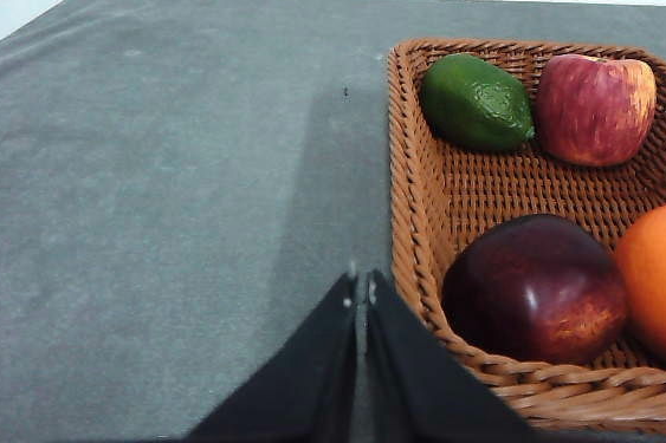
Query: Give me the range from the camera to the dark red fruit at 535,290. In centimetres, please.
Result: Somewhere near 19.4 cm.
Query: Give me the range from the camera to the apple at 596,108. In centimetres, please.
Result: Somewhere near 32.1 cm.
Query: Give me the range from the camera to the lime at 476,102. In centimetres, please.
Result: Somewhere near 34.4 cm.
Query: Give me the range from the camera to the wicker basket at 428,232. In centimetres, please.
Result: Somewhere near 22.8 cm.
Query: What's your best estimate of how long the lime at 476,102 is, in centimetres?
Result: That's around 8.1 cm.
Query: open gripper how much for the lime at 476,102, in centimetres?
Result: About 5.8 cm.
